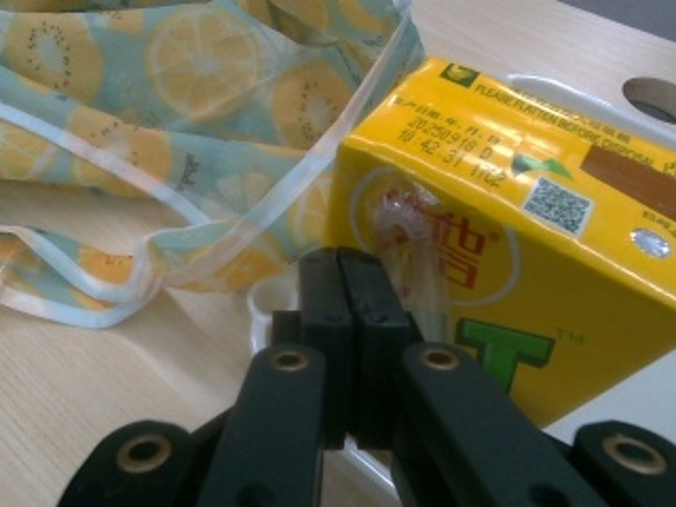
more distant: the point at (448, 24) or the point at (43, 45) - the point at (448, 24)
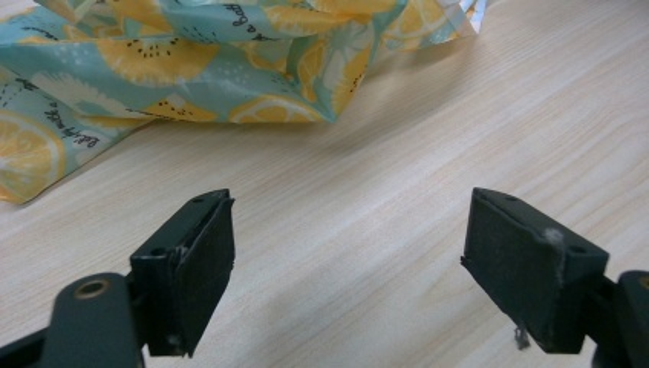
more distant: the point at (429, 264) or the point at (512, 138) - the point at (512, 138)
